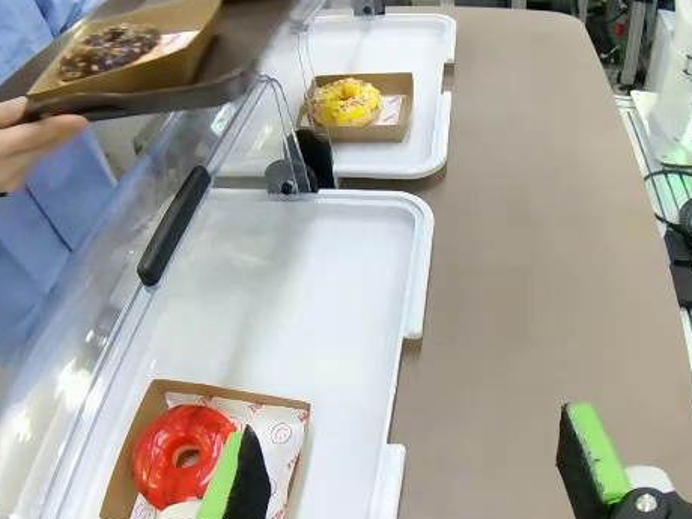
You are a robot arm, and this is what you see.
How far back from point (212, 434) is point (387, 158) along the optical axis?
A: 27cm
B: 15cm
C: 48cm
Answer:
A
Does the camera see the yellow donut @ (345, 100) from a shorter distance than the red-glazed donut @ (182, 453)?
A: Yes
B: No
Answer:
B
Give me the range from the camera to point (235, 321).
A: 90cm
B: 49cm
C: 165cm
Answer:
B
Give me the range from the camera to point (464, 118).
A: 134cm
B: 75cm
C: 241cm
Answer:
B
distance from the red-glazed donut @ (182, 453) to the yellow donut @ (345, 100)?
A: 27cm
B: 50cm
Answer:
B
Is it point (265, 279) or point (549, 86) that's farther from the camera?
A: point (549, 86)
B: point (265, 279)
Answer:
A
